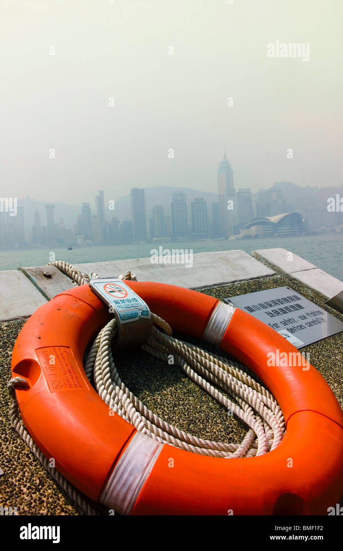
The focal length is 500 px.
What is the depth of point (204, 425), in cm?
106.9
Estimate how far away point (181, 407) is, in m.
1.102
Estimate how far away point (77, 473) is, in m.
0.839
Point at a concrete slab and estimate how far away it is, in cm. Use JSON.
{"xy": [190, 273], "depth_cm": 180.6}
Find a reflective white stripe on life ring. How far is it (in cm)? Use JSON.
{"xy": [131, 473], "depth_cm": 82.9}
